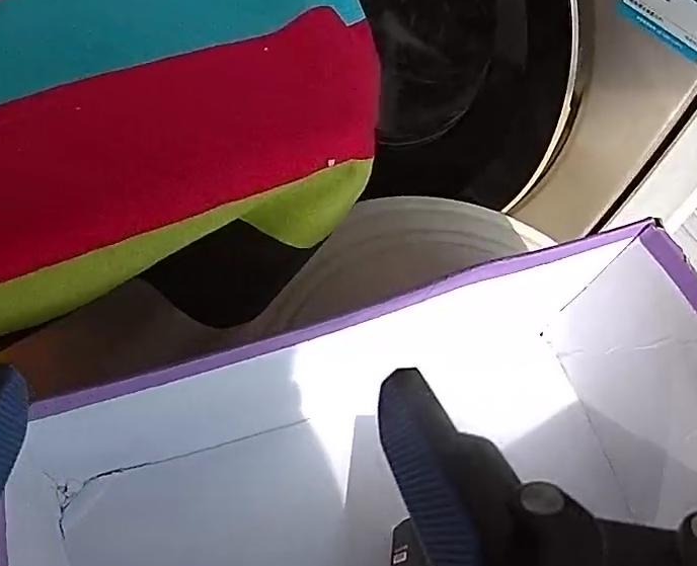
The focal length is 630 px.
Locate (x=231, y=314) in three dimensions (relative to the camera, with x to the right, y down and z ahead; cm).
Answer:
(-4.6, 1.3, 24.7)

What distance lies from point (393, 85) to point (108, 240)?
1.671 ft

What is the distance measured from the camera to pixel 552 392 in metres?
0.353

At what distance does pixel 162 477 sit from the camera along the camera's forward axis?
10.46 inches

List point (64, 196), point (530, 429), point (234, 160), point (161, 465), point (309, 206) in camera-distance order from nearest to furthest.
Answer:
1. point (64, 196)
2. point (234, 160)
3. point (309, 206)
4. point (161, 465)
5. point (530, 429)

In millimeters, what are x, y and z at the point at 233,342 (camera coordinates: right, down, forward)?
(-47, 25, 253)

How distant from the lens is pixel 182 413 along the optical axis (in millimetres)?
222

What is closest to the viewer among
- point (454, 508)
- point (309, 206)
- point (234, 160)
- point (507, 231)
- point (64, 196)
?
point (454, 508)

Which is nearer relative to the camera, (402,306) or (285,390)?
(402,306)

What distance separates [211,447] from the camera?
11.01 inches

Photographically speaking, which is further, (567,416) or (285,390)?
(567,416)

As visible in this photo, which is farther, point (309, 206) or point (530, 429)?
point (530, 429)

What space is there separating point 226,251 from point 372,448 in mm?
136

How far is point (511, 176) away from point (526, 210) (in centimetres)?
4.6

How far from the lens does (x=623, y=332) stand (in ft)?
1.040

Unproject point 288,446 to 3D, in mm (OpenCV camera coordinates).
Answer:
(-27, 79, 293)

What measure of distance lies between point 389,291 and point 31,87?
0.234 meters

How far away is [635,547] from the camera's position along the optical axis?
7.7cm

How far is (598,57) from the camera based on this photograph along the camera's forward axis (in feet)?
1.238

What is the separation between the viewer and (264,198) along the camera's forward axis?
200 millimetres

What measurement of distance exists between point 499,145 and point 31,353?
351 mm

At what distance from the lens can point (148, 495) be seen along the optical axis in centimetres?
25.9

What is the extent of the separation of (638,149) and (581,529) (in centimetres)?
39.6
